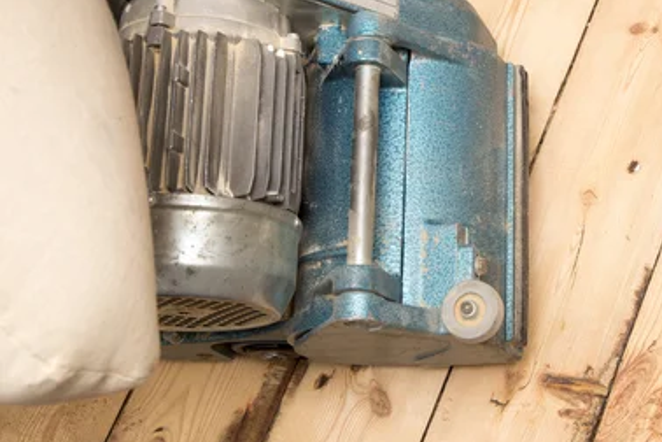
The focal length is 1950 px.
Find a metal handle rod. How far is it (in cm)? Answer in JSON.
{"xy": [365, 163], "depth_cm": 170.7}
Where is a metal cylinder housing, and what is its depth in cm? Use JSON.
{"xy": [218, 151], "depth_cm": 163.6}
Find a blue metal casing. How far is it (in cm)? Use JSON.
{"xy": [415, 151], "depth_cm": 175.4}
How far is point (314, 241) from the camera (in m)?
1.75
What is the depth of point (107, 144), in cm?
140.0
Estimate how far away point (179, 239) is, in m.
1.60
